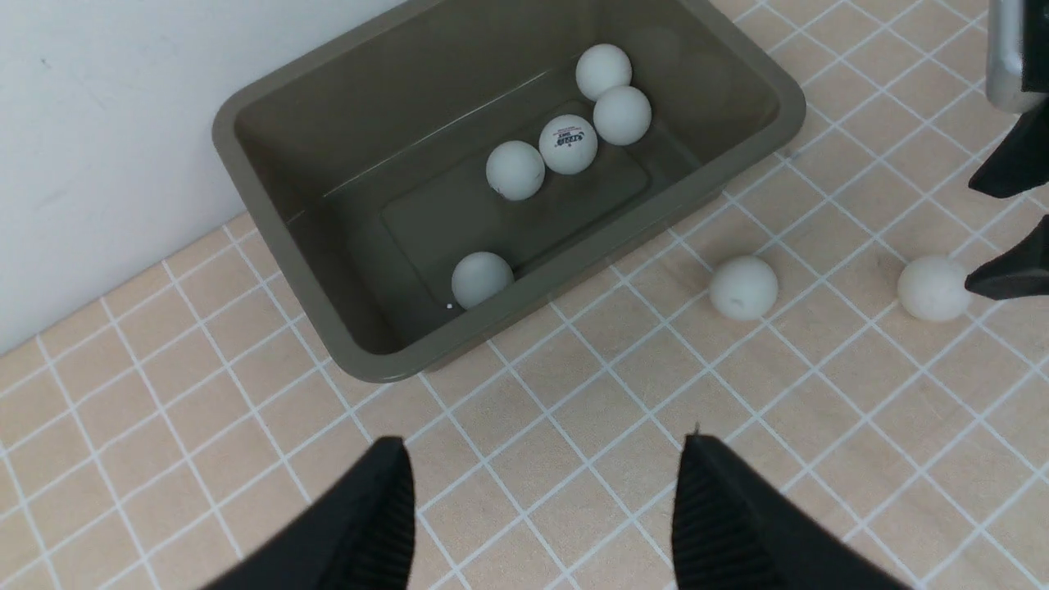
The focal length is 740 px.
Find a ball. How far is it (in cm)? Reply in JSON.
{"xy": [744, 285], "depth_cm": 44.5}
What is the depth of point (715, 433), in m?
0.436
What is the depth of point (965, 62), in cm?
53.5
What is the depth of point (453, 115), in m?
0.549
